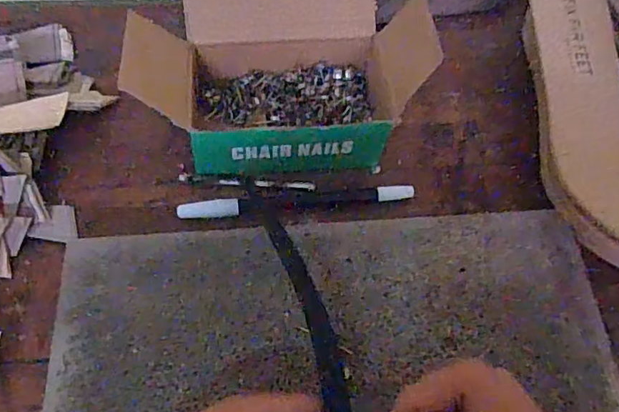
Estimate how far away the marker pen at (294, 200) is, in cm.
32.8
